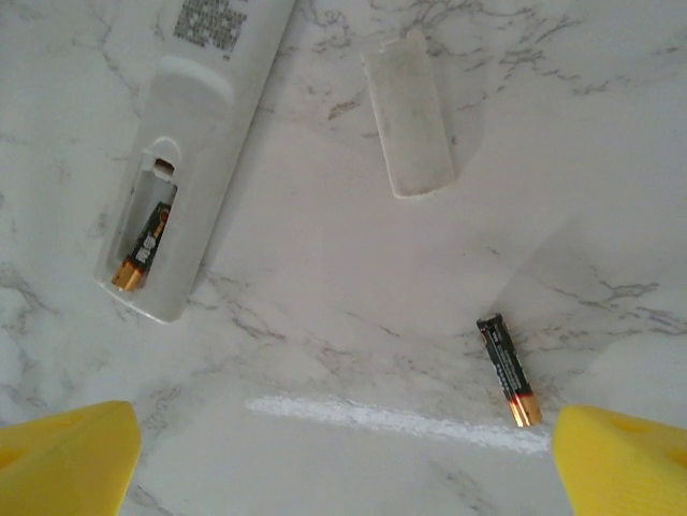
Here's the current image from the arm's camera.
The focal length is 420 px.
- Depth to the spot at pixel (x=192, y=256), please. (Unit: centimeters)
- 19.7 cm
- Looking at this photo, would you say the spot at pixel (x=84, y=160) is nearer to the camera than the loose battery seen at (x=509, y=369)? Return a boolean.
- false
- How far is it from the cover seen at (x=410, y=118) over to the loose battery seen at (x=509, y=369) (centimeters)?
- 10.3 cm
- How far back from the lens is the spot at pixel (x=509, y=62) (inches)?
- 6.2 in
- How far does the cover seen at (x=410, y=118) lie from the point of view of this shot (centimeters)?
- 16.3 cm
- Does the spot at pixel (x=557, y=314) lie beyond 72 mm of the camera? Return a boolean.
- true
